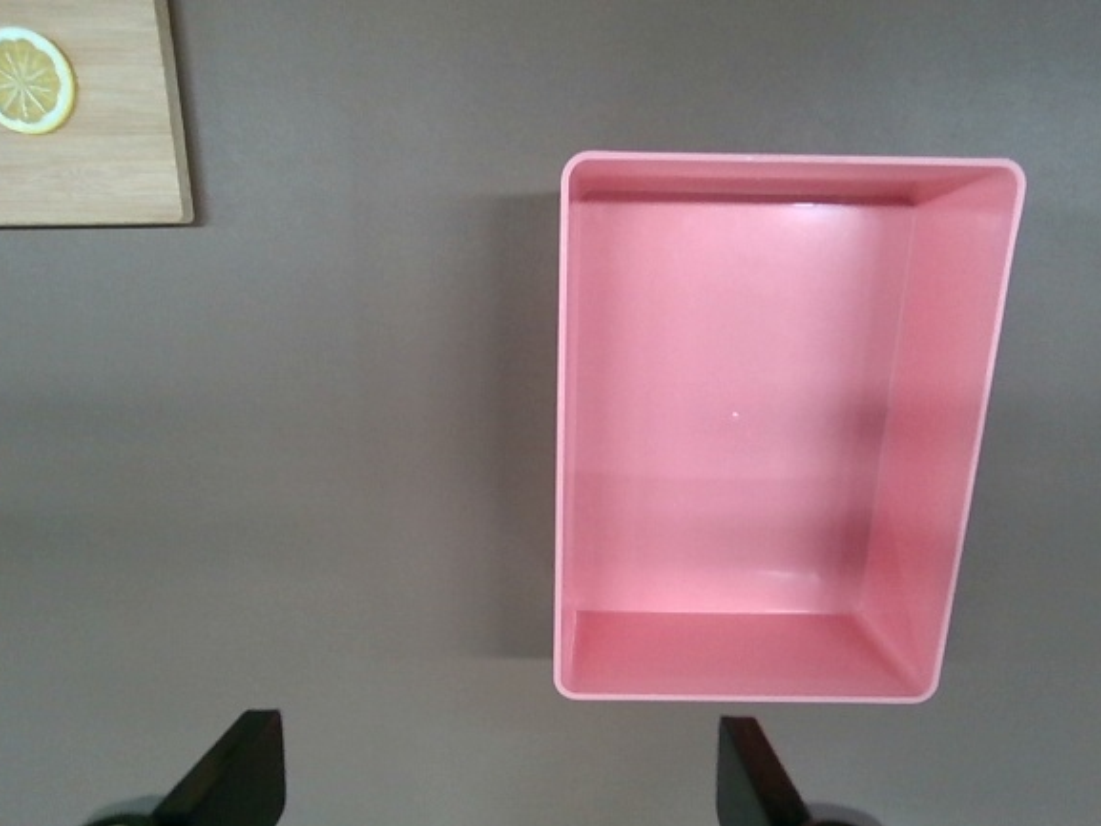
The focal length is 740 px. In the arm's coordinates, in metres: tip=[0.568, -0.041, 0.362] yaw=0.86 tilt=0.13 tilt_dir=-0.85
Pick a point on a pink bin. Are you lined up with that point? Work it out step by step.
Pink bin: at (783, 319)
Where the gripper would land: (544, 417)
Gap right in the image ≈ 0.162 m
Gap up in the image ≈ 0.067 m
Image right, in the arm's axes = (cos(yaw), sin(yaw)) = (cos(0.86), sin(0.86)) = (0.652, 0.758)
Image up, in the arm's axes = (-sin(yaw), cos(yaw)) = (-0.758, 0.652)
Move = gap right * image right + gap up * image up = 0.162 * (0.652, 0.758) + 0.067 * (-0.758, 0.652) = (0.055, 0.166) m
New position = tip + move = (0.568, -0.041) + (0.055, 0.166) = (0.623, 0.125) m
Length of the move = sqrt(0.055^2 + 0.166^2) = 0.175 m
Lined up (within 0.02 m)? 0.175 >= 0.02, so no
